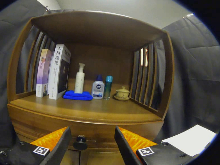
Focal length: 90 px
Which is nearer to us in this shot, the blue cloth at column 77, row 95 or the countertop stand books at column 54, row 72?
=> The countertop stand books is closer.
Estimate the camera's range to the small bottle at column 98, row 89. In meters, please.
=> 0.463 meters, roughly.
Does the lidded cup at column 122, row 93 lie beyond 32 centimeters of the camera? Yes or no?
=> yes
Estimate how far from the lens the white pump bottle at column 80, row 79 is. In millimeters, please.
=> It's roughly 450 millimeters from the lens.
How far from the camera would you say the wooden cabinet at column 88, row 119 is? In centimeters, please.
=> Roughly 21.8 centimeters.
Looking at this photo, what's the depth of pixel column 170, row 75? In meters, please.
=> The camera is 0.271 meters from pixel column 170, row 75.
